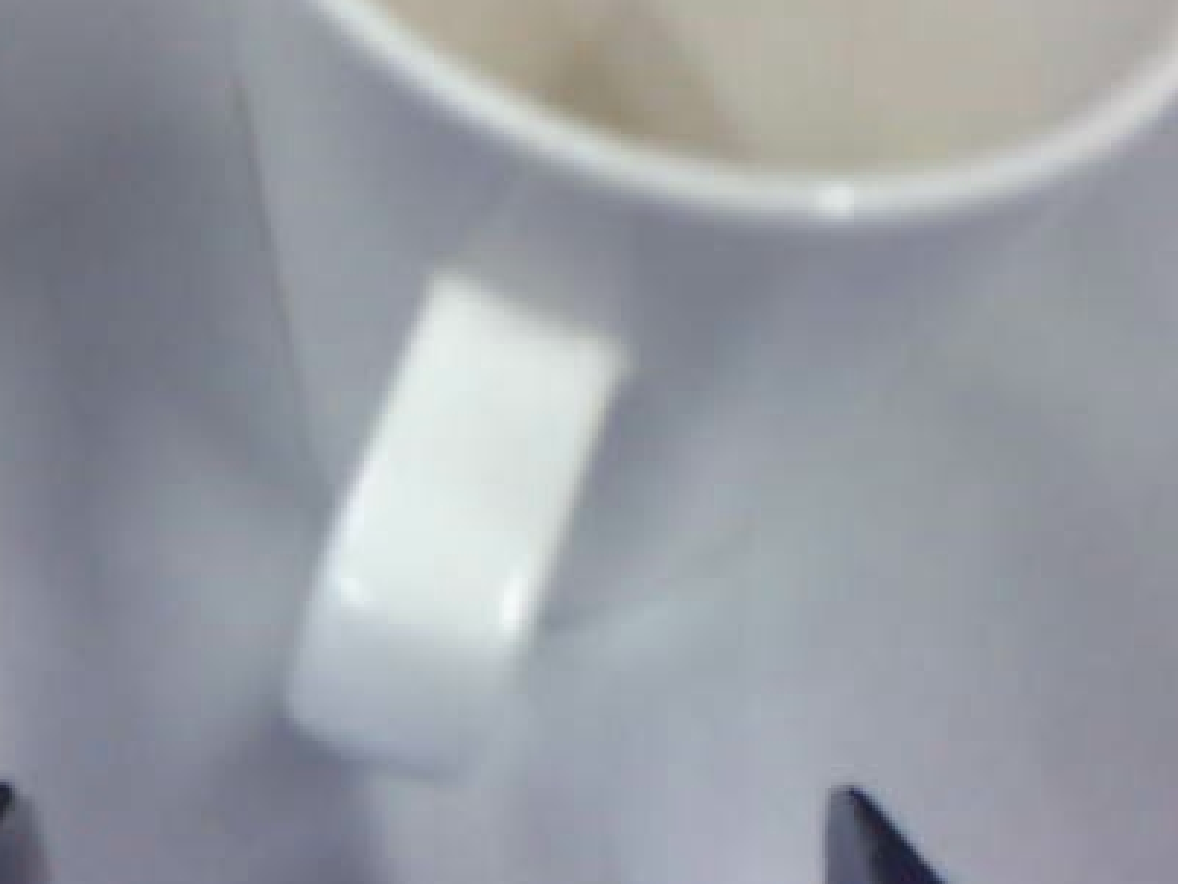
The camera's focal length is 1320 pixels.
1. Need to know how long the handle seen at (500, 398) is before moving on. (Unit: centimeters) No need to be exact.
Approx. 3 cm
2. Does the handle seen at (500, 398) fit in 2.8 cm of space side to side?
Yep
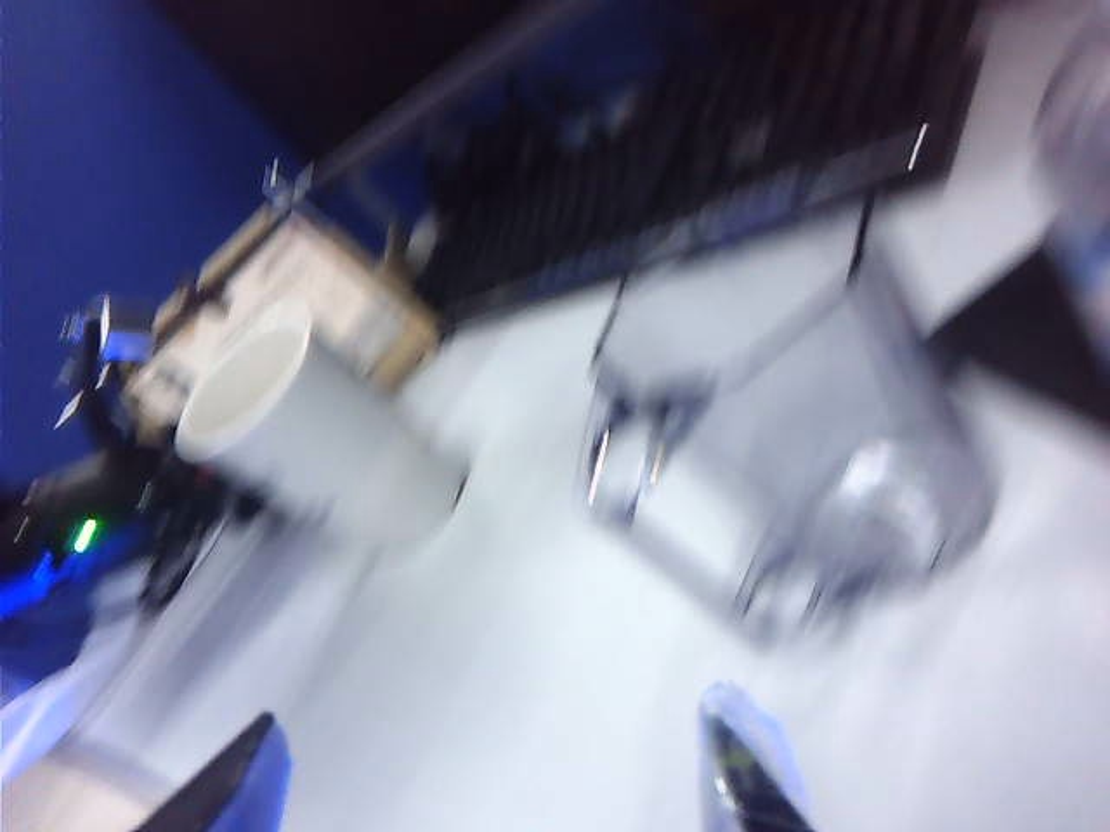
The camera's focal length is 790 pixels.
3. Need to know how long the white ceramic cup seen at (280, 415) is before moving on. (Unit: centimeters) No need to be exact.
Approx. 13 cm
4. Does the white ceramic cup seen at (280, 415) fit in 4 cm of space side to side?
Nope
